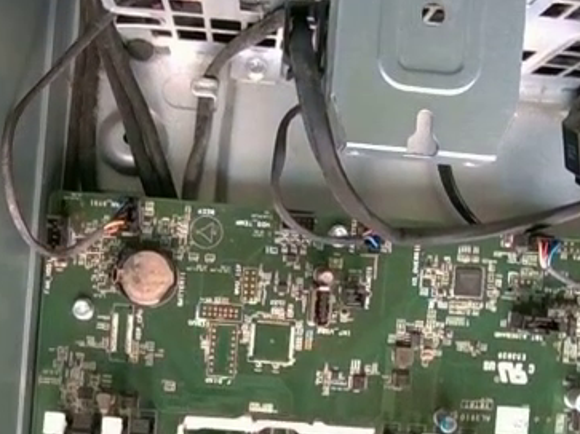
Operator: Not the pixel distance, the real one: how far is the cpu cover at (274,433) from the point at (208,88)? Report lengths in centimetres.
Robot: ~13.8 cm
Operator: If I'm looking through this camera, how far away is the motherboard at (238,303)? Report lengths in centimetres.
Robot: Estimated at 23.9 cm.
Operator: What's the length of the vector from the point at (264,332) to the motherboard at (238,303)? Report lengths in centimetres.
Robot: Around 1.5 cm.
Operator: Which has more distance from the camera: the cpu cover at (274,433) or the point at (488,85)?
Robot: Farther: the cpu cover at (274,433)
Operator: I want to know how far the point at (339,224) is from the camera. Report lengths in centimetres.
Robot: 24.3 cm, roughly.
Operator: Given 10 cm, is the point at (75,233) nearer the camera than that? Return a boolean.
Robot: False
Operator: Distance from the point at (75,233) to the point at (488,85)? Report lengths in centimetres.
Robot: About 15.5 cm.
